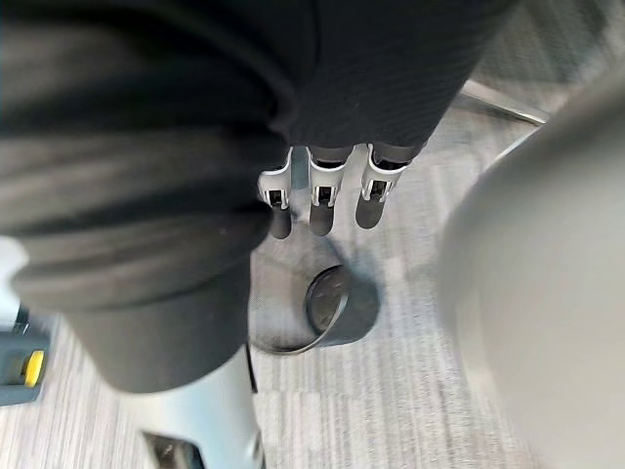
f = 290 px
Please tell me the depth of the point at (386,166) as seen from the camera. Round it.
It's roughly 0.13 meters from the lens.
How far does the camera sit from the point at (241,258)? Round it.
Close to 0.06 meters.
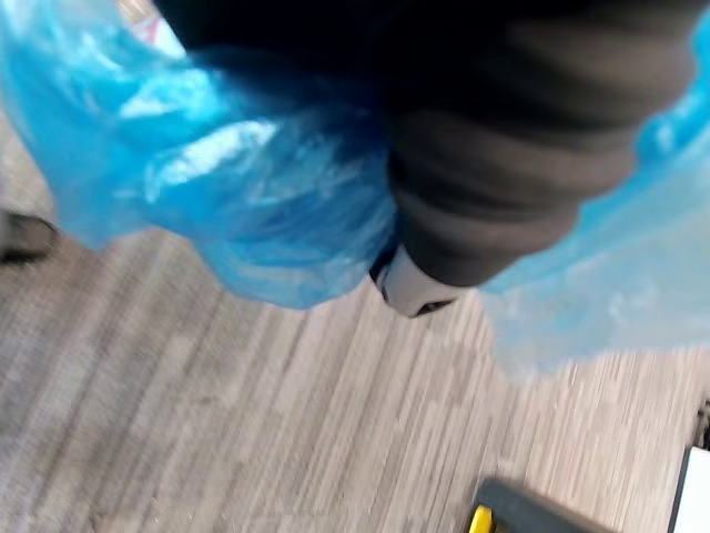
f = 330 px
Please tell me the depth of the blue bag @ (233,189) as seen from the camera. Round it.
It's roughly 0.09 meters from the lens.
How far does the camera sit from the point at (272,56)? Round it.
Close to 0.08 meters.
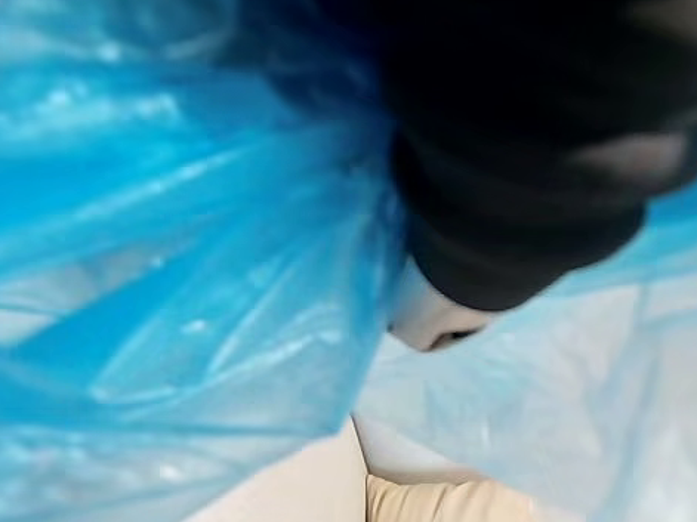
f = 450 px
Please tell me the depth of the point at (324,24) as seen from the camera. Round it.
It's roughly 0.08 meters from the lens.
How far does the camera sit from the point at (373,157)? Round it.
Close to 0.10 meters.
